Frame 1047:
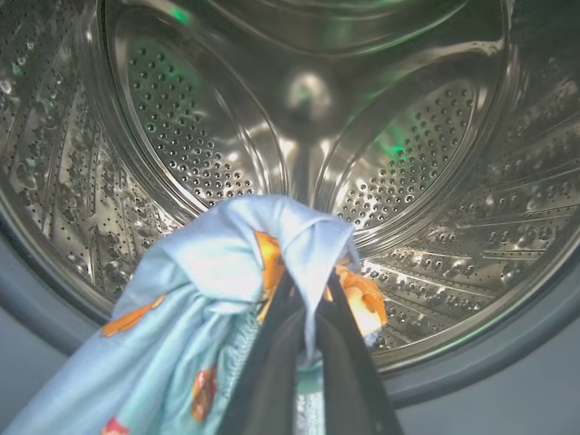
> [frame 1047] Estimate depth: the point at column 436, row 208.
The depth of the point at column 436, row 208 is 39.8 cm.
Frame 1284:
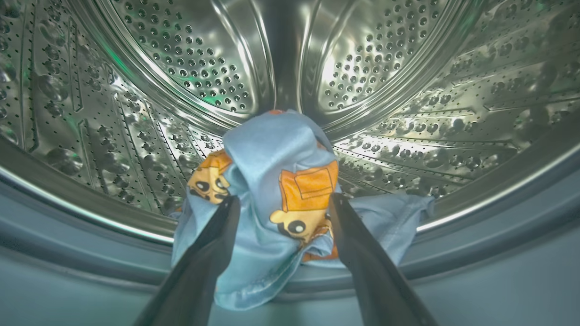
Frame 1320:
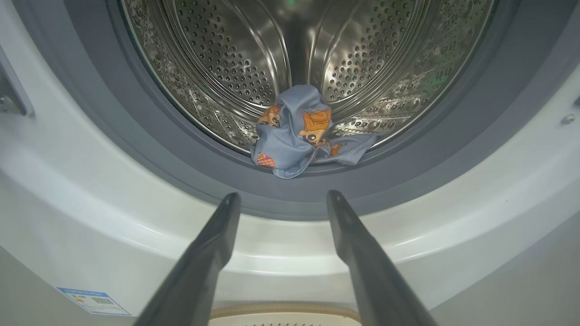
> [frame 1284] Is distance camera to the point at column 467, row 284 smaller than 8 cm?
no
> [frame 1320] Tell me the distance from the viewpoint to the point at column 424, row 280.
The range from the camera to the point at column 424, row 280 is 29.2 cm.
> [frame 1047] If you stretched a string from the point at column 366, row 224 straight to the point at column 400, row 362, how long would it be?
The 3D distance between the point at column 366, row 224 and the point at column 400, row 362 comes to 24.9 cm.
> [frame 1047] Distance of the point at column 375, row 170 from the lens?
The point at column 375, row 170 is at a depth of 38.5 cm.
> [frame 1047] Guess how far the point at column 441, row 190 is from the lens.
The point at column 441, row 190 has a depth from the camera of 39.0 cm.
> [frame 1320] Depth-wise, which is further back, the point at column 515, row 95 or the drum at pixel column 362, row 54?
Of the point at column 515, row 95 and the drum at pixel column 362, row 54, the one sitting further away is the drum at pixel column 362, row 54.
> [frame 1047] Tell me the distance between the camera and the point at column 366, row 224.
The distance between the lens and the point at column 366, row 224 is 43.7 cm.
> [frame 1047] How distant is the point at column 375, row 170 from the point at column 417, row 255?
distance from the point at column 417, row 255 to the point at column 375, row 170 is roughly 12.4 cm
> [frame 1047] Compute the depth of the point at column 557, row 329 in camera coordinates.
The range from the camera to the point at column 557, row 329 is 14.5 cm.
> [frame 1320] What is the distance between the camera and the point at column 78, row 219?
The depth of the point at column 78, row 219 is 18.3 cm.
